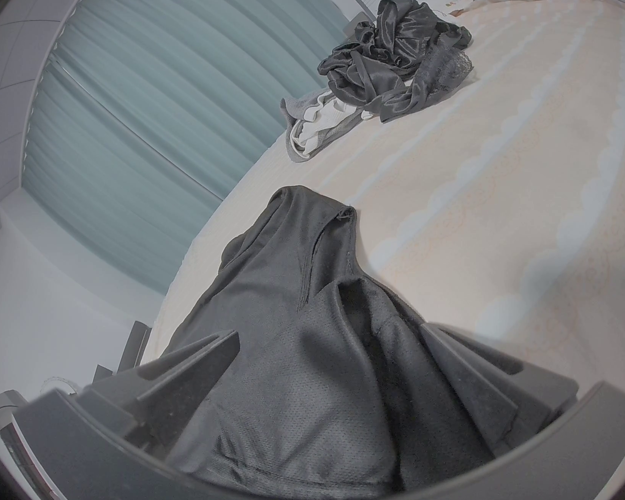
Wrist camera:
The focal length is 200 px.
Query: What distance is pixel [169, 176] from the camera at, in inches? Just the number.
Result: 53.3
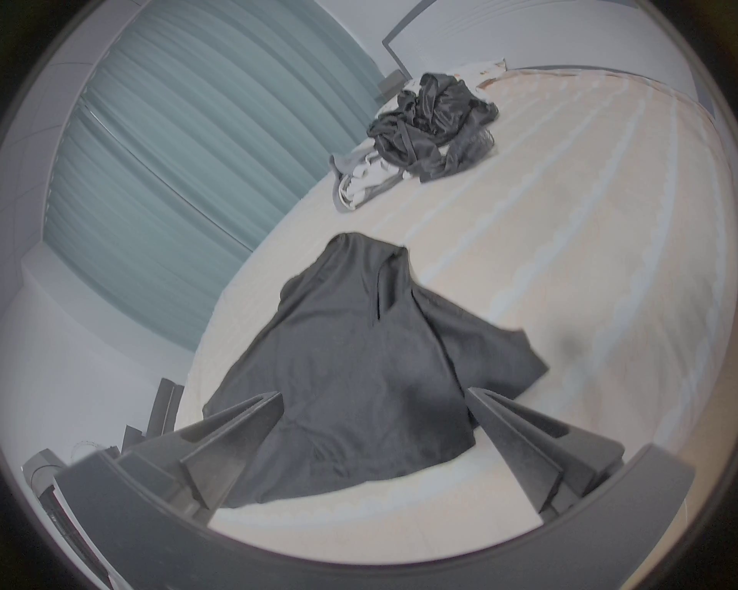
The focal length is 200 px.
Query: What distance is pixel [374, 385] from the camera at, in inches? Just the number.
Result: 6.4
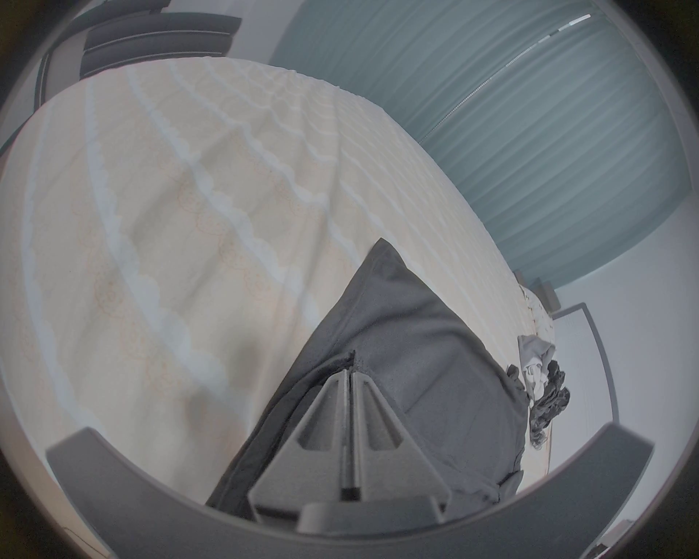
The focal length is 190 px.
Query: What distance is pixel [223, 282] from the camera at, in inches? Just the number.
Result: 4.1
